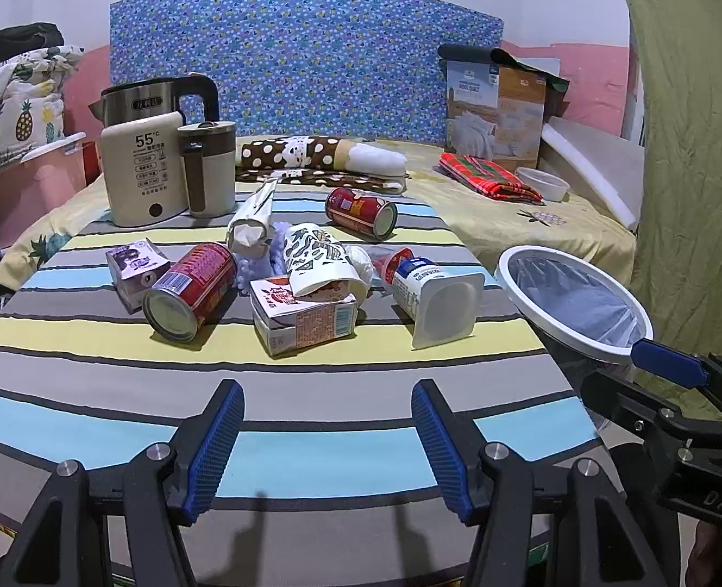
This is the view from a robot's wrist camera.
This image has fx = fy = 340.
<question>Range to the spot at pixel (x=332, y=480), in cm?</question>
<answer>16.1 centimetres</answer>
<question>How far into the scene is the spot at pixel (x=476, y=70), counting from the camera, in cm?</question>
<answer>111.2 centimetres</answer>
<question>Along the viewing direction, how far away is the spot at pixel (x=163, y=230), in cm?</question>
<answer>39.5 centimetres</answer>
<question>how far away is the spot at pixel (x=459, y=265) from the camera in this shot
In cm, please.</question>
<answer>38.7 centimetres</answer>
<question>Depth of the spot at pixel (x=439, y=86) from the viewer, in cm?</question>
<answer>139.9 centimetres</answer>
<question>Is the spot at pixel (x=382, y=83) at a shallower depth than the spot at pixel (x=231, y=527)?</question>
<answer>No</answer>
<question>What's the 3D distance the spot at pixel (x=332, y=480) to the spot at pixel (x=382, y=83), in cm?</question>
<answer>161.2 centimetres</answer>
